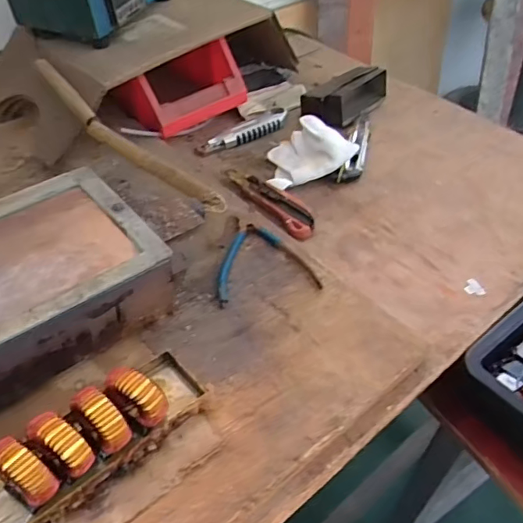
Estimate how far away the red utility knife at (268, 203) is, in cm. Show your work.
Edges: (228, 169), (311, 237)
Real span across the view ≈ 13.5 cm
Apparent span = √((311 − 228)² + (237 − 169)²) = 107 px
Focal length ≈ 520 px
Distance from the camera = focal length × real span ÷ apparent span = 520 × 13.5 ÷ 107 = 65.6 cm
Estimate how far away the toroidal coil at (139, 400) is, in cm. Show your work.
Edges: (112, 371), (165, 417)
Real span across the view ≈ 5.5 cm
Apparent span = √((165 − 112)² + (417 − 371)²) = 70 px
Distance from the camera = focal length × real span ÷ apparent span = 520 × 5.5 ÷ 70 = 40.9 cm
